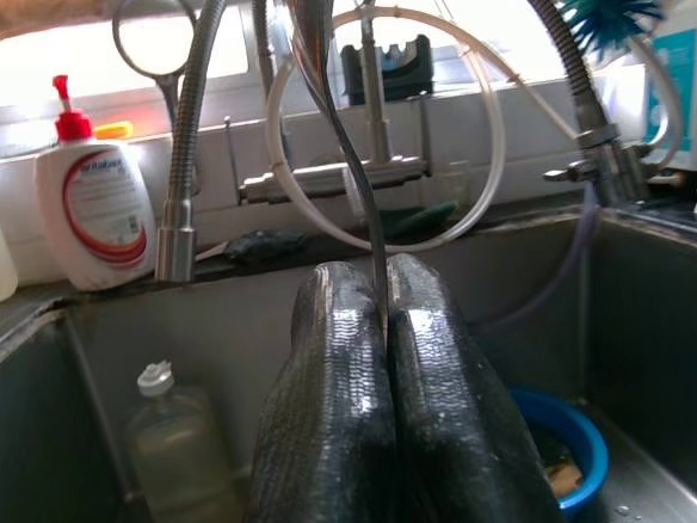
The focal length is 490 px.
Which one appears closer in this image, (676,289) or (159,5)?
(676,289)

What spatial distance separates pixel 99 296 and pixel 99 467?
162mm

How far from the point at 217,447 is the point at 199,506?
0.055m

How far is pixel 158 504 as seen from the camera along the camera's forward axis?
16.58 inches

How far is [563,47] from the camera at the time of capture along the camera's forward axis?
31.3 centimetres

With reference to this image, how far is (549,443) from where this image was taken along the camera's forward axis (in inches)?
17.90

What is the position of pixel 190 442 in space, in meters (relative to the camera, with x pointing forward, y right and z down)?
(0.416, -0.140, 0.160)

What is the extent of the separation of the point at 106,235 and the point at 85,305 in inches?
2.69

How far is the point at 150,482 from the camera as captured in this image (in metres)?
0.411

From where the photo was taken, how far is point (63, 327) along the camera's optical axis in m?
0.426

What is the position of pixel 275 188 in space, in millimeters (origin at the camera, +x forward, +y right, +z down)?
(441, -69, -69)

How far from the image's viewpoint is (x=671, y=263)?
386mm

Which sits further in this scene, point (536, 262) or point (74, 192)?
point (536, 262)

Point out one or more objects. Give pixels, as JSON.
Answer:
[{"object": "steel spoon", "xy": [357, 171]}]

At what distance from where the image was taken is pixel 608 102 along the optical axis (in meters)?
0.500

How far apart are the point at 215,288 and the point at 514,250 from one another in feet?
0.986

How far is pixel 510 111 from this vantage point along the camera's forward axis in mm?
492

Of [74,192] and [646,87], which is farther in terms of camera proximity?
[646,87]
